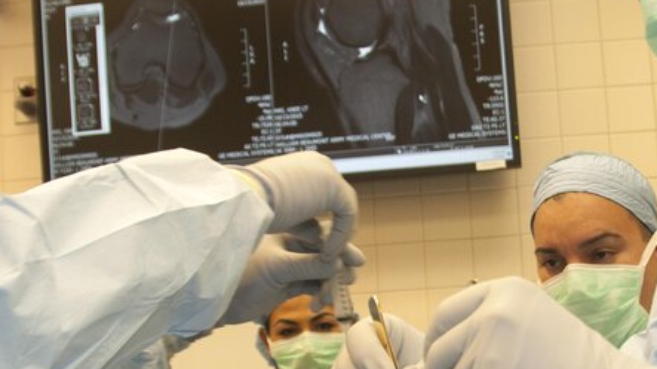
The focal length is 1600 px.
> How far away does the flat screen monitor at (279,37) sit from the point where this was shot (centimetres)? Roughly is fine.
341 cm
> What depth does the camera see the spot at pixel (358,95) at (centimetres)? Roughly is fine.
340 cm
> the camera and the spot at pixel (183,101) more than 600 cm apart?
Nope
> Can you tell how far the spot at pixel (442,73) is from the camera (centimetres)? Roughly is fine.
338 cm
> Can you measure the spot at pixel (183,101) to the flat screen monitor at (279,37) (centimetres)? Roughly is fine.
25 cm
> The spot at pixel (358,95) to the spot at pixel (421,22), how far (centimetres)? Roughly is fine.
21 cm
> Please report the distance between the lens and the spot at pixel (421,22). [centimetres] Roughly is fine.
339 cm
